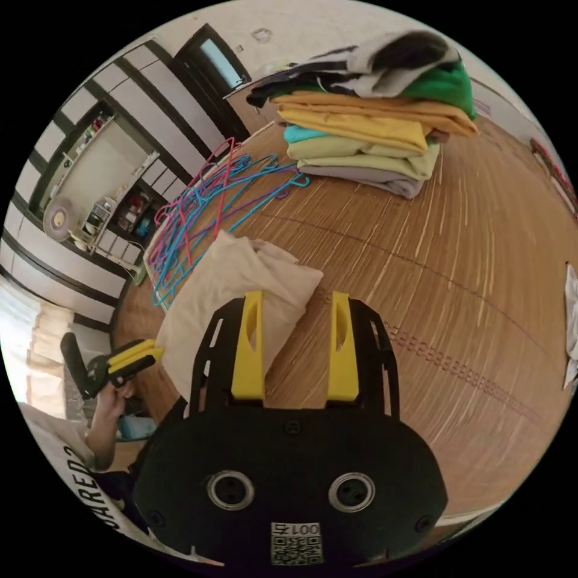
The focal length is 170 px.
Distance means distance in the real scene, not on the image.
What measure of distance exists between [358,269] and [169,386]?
5.880 feet

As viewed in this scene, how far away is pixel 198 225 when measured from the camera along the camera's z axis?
449 mm

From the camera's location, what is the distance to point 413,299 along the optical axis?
0.621 feet

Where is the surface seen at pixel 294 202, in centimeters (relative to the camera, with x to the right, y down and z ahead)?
(0.9, -20.0, 33.6)

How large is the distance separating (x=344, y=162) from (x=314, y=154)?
0.219 feet

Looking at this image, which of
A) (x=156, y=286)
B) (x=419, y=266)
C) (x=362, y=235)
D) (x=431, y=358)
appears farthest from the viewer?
(x=156, y=286)

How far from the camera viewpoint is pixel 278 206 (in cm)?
34.8

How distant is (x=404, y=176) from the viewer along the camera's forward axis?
0.21 m

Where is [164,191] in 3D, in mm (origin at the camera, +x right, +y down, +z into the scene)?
(-2152, -1769, 2075)

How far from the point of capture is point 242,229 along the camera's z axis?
0.36 metres

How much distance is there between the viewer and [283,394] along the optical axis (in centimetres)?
20.2

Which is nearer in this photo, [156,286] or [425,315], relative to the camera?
[425,315]

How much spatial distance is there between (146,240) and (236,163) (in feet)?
9.74

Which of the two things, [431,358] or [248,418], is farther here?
[431,358]

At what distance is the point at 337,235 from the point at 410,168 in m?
0.19

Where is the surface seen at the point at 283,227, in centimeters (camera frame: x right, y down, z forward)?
(-1.3, -13.1, 31.6)

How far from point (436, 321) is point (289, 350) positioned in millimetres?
203

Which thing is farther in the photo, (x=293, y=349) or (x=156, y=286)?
(x=156, y=286)

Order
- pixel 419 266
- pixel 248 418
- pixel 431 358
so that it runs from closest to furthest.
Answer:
pixel 248 418
pixel 431 358
pixel 419 266

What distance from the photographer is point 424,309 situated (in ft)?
0.59

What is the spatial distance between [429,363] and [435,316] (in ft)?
0.20

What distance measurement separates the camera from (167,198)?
7.188 ft

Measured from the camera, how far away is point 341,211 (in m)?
0.28
